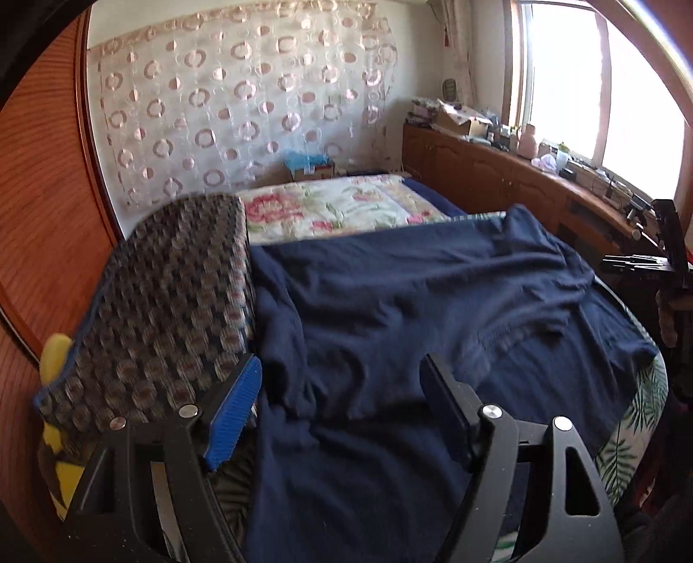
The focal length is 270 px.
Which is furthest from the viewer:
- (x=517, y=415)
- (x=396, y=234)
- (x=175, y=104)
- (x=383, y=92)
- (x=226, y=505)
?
(x=383, y=92)

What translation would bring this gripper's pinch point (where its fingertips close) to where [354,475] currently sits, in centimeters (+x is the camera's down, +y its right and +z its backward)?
(8.9, 1.0, -2.0)

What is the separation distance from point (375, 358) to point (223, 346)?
0.125 meters

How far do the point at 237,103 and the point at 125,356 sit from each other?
1.941 m

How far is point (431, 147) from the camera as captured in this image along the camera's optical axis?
1.726m

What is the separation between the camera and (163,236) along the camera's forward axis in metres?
0.247

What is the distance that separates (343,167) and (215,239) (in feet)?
6.509

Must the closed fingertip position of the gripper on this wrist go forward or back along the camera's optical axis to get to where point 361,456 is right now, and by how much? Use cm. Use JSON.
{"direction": "forward", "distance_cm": 3.1}

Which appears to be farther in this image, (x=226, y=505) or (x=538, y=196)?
(x=538, y=196)

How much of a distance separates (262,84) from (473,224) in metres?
1.819

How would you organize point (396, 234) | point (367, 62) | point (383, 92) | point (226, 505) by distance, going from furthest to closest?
point (383, 92) → point (367, 62) → point (396, 234) → point (226, 505)

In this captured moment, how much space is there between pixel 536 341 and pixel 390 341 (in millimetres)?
165

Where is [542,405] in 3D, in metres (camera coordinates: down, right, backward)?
(0.101, 0.180, -0.172)

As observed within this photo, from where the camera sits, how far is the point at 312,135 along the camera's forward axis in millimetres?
1762

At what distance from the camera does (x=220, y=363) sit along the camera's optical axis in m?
0.142

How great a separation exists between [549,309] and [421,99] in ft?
6.895

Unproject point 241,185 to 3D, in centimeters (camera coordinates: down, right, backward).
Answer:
(-79.9, -74.1, -180.2)

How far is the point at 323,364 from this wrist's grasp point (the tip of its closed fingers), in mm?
83

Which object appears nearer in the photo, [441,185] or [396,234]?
[396,234]

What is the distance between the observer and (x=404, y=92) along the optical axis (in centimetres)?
169.9

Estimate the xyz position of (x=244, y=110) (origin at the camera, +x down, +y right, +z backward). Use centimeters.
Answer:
(-126.4, -66.9, -147.1)

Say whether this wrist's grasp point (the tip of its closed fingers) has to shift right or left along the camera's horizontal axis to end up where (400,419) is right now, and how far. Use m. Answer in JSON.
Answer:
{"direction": "right", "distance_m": 0.045}

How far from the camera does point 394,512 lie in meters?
0.128

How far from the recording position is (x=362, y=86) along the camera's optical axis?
158.7cm

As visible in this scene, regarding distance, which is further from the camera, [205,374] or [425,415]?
[425,415]

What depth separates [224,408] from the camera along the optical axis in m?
0.076

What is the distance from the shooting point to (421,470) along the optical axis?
0.151m
